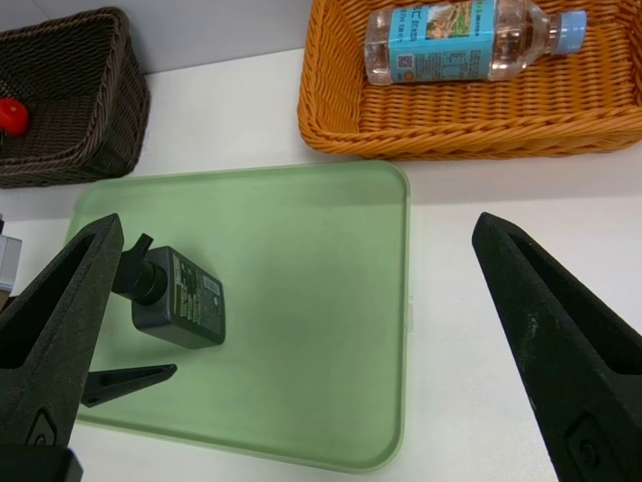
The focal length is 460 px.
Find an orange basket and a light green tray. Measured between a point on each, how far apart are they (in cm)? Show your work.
Orange basket: pixel (588, 83), depth ≈ 38.8 cm
Light green tray: pixel (289, 395), depth ≈ 39.0 cm
Gap in the image plane ≈ 36.8 cm
Depth gap = 39.0 − 38.8 = 0.2 cm
Straight-line distance = √(gap in the image plane² + depth gap²) = √(36.8² + 0.2²) = 36.8 cm
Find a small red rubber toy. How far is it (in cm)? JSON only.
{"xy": [8, 111], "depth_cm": 61.1}
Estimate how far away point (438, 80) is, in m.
0.438
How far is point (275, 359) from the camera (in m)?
0.406
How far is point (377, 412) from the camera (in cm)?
36.0
